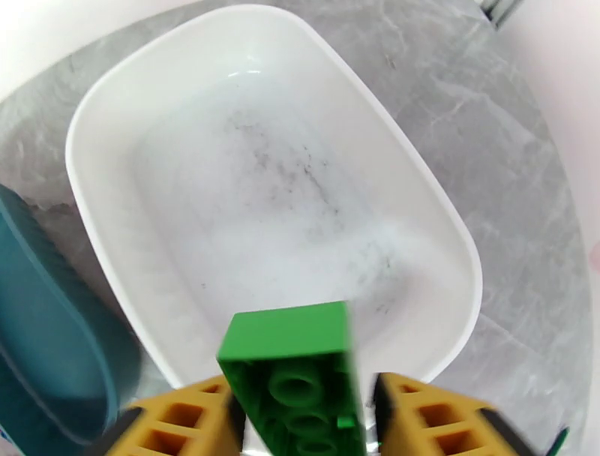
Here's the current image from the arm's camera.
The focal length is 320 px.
Input: Does a leftward nudge carry the white tray located at (105, 127) away from the centre or toward the centre of the image?
1: toward the centre
2: away from the centre
Output: 2
Input: Does the white tray located at (105, 127) appear somewhere other than right of the photo's centre?
1: yes
2: no
Output: 1
